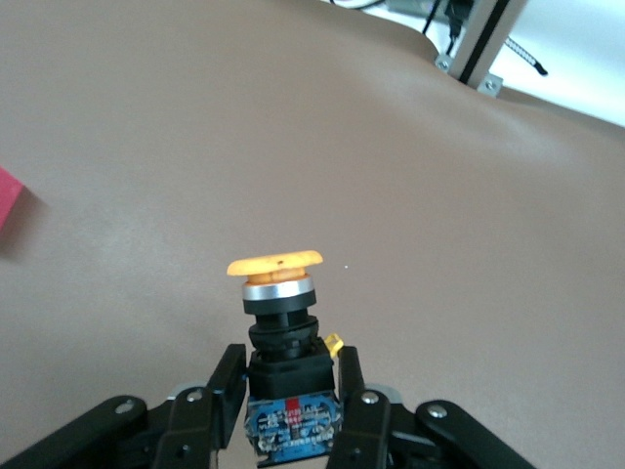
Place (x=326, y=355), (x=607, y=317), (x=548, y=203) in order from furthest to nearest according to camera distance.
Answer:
(x=548, y=203)
(x=607, y=317)
(x=326, y=355)

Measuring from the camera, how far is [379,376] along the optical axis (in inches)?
12.03

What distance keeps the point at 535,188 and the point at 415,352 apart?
21.2 cm

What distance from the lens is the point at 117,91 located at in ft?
1.358

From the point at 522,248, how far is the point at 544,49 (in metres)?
0.297

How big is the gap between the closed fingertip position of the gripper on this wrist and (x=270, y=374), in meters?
0.030

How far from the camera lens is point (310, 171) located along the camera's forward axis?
38.1cm

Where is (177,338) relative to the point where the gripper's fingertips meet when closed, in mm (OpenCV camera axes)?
(-104, 20, 147)

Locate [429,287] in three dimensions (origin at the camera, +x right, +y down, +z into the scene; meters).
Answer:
(0.101, 0.044, 0.336)

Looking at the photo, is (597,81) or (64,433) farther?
(597,81)

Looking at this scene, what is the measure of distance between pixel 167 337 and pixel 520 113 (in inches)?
16.72

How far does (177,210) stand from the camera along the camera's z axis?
358 mm

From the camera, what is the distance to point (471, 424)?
10.4 centimetres

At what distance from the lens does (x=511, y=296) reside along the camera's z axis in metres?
0.335

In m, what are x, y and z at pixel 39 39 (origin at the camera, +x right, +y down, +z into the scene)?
(-0.323, -0.233, 0.441)

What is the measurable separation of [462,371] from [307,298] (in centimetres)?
22.3

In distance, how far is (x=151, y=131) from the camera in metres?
0.395

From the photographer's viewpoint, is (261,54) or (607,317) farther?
(261,54)

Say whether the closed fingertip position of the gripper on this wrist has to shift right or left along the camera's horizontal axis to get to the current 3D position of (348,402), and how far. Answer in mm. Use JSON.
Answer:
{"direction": "right", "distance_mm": 21}

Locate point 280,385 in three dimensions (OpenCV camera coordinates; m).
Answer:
(-0.013, 0.053, 0.138)

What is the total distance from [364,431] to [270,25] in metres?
0.485

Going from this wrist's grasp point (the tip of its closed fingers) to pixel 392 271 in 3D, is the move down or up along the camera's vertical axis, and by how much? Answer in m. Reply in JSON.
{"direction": "up", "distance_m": 0.033}

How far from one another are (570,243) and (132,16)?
1.823ft

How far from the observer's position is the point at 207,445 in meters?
0.087

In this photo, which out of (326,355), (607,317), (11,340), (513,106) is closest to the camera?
(326,355)

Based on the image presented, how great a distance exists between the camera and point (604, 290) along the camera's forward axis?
0.340m
